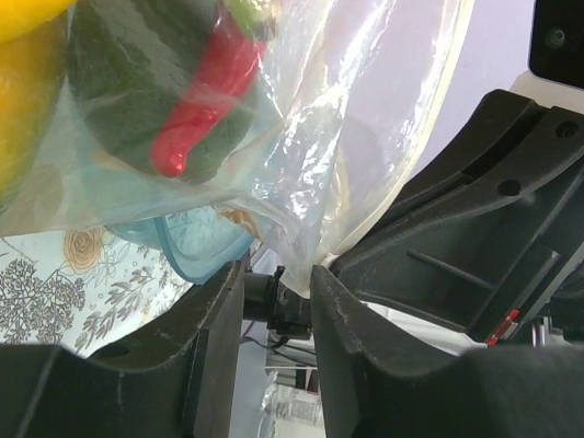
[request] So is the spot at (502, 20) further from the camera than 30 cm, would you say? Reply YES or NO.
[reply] YES
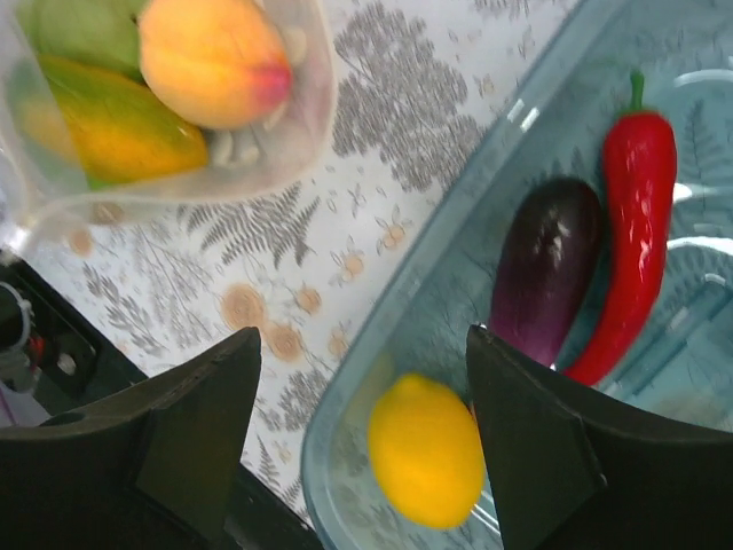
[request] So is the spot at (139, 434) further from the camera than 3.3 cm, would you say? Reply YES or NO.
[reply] YES
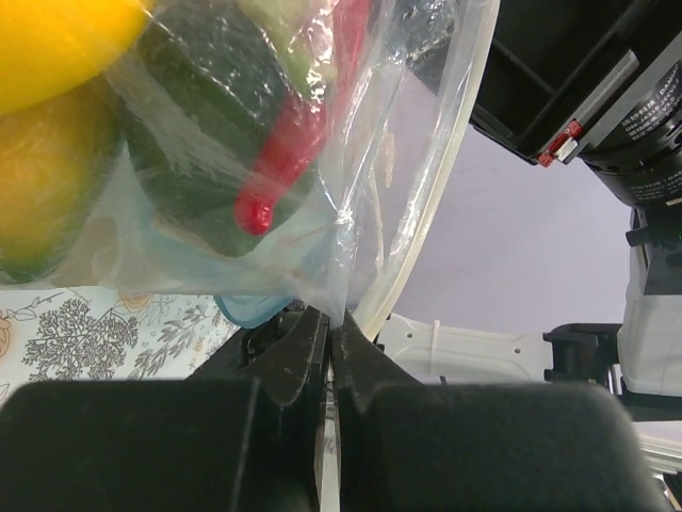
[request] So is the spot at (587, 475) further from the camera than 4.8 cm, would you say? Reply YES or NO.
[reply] NO
